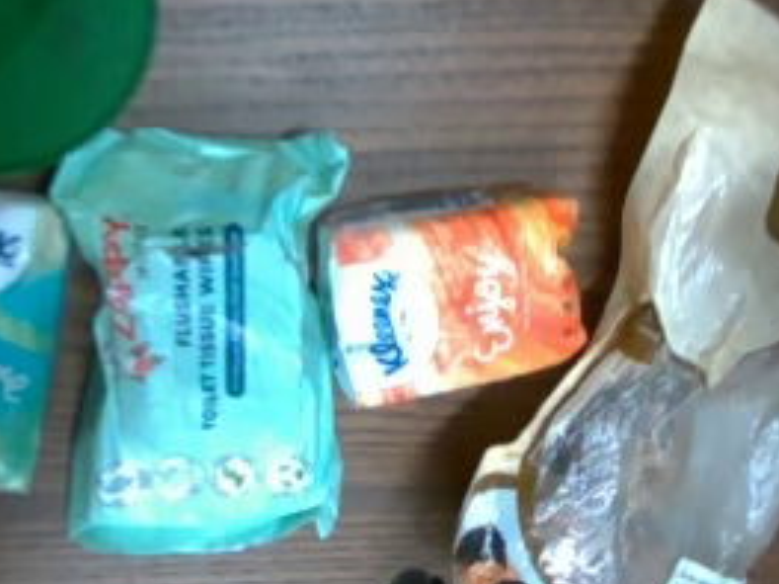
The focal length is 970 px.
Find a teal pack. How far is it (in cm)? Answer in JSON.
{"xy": [208, 469], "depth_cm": 26.7}
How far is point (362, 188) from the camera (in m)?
0.284
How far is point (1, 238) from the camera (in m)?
0.230
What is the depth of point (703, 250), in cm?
28.3
